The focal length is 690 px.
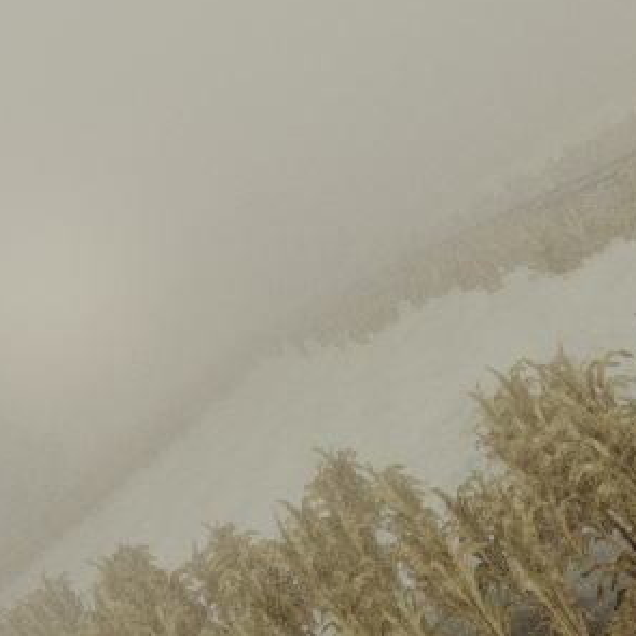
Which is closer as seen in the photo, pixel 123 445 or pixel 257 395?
pixel 257 395

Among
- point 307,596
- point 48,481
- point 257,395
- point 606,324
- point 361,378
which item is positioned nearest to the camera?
point 307,596

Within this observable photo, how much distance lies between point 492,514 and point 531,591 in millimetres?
1279

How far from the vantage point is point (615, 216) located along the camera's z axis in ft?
58.9

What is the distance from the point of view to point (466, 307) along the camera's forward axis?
25153 mm

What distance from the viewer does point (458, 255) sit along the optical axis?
25.1m

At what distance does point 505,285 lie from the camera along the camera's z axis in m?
24.4

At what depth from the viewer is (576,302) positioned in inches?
697

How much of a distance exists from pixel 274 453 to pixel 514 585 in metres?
15.7

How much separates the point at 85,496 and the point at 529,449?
31566 millimetres

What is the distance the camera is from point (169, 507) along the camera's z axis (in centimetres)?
2558

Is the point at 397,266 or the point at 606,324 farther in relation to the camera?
the point at 397,266

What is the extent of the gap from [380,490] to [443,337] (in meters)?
12.9

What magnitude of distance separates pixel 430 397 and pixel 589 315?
4201 millimetres

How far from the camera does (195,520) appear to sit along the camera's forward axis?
21489 millimetres

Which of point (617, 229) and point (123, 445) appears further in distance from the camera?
point (123, 445)

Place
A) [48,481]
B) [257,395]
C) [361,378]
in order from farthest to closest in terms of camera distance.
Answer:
[48,481], [257,395], [361,378]

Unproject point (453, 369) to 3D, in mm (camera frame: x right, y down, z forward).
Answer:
(3567, 1533, 19028)

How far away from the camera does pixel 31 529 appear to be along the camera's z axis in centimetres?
3454

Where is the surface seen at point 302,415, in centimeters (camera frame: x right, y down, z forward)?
(-67, 380, 2579)

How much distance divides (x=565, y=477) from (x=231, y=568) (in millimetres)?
5066
